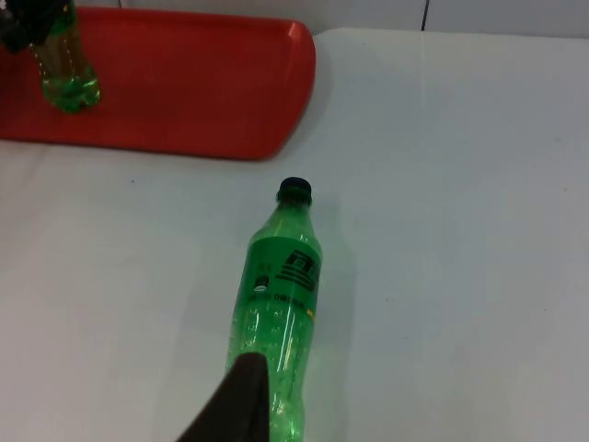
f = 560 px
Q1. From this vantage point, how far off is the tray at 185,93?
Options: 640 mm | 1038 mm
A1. 640 mm

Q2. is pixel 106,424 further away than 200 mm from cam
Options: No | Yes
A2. Yes

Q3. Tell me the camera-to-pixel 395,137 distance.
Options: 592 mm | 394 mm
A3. 592 mm

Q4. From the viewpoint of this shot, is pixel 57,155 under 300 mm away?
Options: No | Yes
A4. No

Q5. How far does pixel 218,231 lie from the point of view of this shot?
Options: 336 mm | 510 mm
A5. 510 mm

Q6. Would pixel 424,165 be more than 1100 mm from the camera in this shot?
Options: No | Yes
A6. No

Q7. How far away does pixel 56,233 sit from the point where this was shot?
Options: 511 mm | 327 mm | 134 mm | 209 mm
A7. 511 mm

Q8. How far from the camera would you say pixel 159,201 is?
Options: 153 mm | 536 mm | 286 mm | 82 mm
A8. 536 mm

